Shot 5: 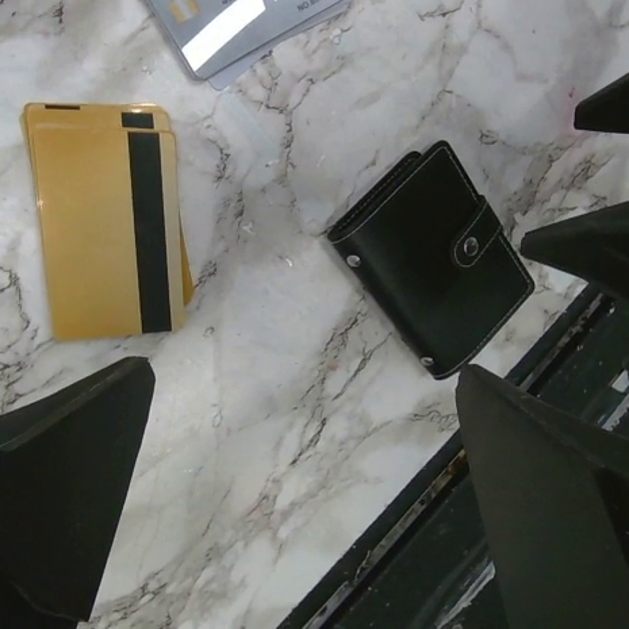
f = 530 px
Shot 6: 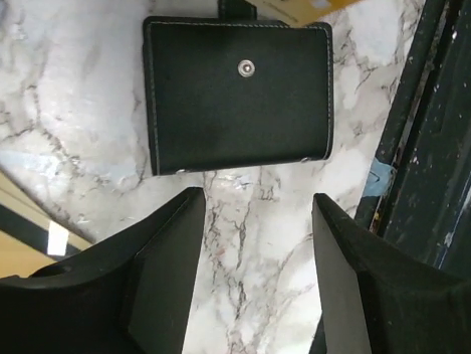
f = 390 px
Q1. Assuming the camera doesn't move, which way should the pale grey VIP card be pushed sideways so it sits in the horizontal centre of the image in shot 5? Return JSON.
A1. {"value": "right"}

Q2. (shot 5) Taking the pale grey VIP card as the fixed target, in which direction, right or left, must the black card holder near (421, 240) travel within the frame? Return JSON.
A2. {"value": "left"}

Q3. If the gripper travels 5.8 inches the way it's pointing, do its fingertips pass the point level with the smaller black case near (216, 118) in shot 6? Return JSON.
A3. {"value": true}

